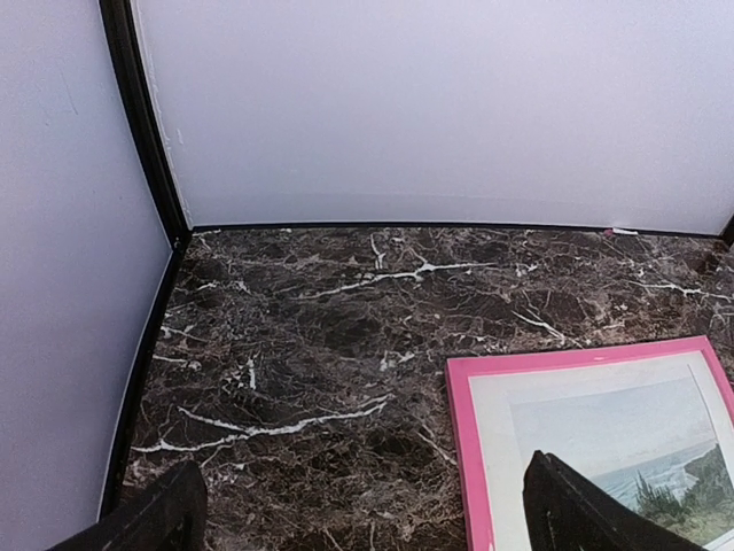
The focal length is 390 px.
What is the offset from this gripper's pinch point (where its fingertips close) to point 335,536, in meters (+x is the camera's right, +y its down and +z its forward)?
(-0.022, 0.182, 0.213)

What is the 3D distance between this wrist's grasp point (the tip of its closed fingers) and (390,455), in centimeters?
29.7

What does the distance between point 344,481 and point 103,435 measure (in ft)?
0.925

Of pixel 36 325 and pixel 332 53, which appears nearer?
pixel 36 325

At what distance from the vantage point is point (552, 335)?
461 millimetres

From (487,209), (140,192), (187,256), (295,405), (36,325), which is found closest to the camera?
(36,325)

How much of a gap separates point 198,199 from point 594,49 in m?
0.632

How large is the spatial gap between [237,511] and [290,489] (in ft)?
0.185

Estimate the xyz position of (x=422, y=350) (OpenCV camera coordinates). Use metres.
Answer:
(0.076, 0.085, 0.448)

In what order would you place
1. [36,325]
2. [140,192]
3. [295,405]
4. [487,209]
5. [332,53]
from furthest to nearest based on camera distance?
[487,209]
[140,192]
[332,53]
[295,405]
[36,325]

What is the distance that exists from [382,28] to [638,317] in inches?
20.99

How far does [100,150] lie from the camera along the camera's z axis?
15.24 inches

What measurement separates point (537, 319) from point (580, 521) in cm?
45.8

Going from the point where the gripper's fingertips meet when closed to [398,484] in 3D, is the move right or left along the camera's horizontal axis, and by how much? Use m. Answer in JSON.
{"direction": "right", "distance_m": 0.037}

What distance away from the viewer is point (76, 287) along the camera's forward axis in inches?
13.66

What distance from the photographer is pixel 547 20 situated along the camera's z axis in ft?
1.284

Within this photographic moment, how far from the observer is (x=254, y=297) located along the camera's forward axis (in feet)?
1.630

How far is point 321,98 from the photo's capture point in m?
0.477

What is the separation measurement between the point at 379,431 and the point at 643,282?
0.494 m

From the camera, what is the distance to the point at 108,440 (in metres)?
0.372

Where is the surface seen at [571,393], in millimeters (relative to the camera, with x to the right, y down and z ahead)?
(247, 133, 393)

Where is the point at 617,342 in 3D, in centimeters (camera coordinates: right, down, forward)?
(35.6, 8.9, 45.1)

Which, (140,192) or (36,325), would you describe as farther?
(140,192)

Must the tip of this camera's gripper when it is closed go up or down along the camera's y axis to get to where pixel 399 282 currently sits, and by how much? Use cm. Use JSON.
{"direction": "up", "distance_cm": 4.6}

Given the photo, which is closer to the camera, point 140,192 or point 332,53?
point 332,53

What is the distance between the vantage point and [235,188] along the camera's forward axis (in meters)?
0.569

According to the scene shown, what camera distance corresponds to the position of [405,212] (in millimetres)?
612
